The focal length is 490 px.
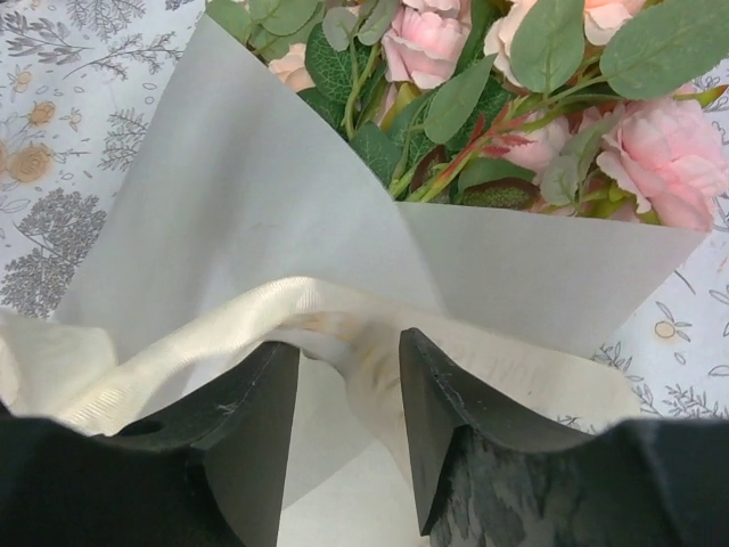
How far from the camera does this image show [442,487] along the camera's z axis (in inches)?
3.14

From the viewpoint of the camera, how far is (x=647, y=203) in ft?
0.675

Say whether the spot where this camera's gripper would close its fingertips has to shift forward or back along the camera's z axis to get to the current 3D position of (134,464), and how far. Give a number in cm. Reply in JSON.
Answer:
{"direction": "back", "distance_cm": 10.6}

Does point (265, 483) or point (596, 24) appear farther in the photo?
point (596, 24)

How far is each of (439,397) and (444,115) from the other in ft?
0.465

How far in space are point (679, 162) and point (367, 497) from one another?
0.630 ft

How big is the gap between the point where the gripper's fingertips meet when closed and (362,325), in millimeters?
19

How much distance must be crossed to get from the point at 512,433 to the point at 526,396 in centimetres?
13.4

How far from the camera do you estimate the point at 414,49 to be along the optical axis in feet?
0.677

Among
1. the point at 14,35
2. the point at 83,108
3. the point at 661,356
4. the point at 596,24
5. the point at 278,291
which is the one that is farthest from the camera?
the point at 14,35

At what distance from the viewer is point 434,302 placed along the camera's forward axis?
0.196 m

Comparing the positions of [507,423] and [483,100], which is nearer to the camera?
[507,423]

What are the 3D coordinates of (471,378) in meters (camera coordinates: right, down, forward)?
(0.022, 0.022, 0.101)

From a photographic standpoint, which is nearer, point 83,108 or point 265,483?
point 265,483

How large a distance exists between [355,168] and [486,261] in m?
0.066

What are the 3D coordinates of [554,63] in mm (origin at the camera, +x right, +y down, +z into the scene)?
(76, -84, 200)

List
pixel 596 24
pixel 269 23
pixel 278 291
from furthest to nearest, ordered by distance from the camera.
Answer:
pixel 269 23 > pixel 596 24 > pixel 278 291

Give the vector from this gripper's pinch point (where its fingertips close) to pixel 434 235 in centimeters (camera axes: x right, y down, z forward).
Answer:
(3.3, -3.6, 5.4)

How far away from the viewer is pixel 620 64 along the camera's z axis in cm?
19.5

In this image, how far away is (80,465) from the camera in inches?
1.45

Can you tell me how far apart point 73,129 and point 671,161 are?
351 millimetres

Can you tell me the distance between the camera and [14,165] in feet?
1.081

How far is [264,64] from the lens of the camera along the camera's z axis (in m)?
0.264

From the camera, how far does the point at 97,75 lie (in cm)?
33.9

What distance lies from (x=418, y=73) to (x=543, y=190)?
74mm

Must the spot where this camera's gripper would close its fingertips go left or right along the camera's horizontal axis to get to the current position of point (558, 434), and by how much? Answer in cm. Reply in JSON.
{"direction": "right", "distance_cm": 3.2}

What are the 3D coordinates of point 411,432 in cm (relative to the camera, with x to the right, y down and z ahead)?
(1.1, 3.8, 11.9)
